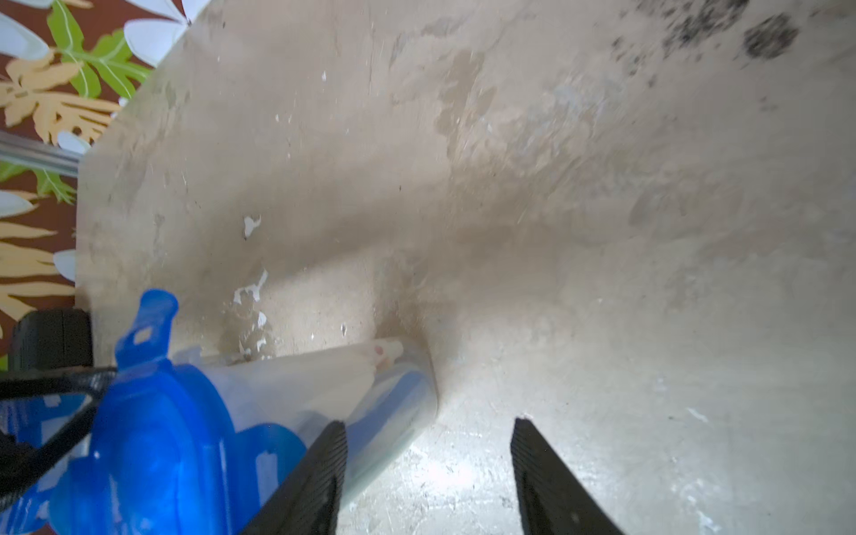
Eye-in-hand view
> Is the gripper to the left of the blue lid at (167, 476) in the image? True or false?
False
